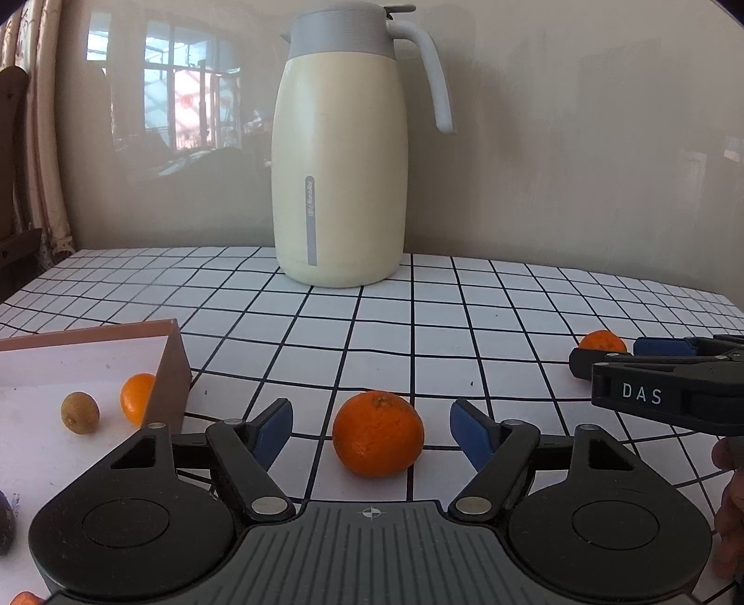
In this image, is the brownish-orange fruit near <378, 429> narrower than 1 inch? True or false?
false
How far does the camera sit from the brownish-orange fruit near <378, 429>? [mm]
approx. 145 millimeters
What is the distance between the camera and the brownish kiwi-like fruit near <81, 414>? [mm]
approx. 143 millimeters
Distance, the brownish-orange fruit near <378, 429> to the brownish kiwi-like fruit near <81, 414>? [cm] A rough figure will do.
approx. 17 centimeters
